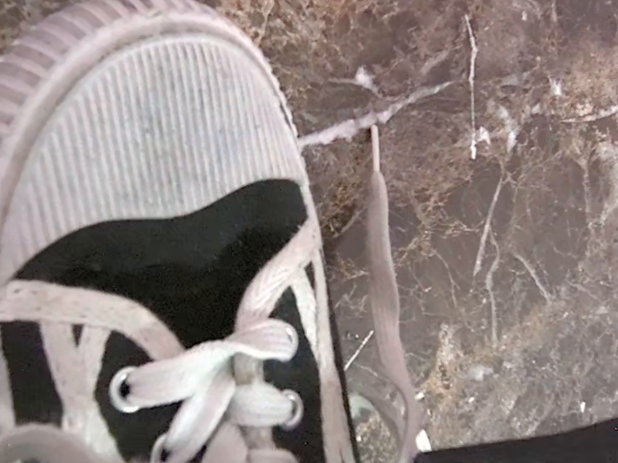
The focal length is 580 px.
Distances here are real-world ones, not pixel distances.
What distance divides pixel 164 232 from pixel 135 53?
0.120ft

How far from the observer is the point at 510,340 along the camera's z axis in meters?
0.274

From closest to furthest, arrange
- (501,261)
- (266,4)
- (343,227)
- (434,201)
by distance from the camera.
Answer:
1. (266,4)
2. (343,227)
3. (434,201)
4. (501,261)

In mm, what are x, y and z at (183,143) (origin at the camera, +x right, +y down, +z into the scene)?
(-29, -18, 130)

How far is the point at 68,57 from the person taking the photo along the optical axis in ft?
0.384

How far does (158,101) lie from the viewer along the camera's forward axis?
0.126 m

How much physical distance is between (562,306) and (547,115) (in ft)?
0.291

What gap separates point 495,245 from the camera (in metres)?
0.265

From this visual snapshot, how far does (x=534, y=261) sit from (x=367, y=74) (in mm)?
129

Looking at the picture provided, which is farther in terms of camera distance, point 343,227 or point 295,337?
point 343,227

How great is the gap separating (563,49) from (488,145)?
2.89 inches

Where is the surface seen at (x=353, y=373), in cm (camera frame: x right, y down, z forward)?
(1.5, 4.9, 21.5)

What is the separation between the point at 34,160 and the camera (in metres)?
0.114

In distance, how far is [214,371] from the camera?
129mm

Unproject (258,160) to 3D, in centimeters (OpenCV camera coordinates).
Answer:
(-1.3, -1.6, 14.1)

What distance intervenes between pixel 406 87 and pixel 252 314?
126 mm

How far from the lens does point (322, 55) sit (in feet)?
0.664

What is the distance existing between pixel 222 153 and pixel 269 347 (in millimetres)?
44

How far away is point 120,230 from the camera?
4.85 inches

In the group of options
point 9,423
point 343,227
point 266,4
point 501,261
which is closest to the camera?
point 9,423

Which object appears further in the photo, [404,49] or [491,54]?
[491,54]

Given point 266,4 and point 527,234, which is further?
point 527,234

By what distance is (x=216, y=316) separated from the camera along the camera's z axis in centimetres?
13.6
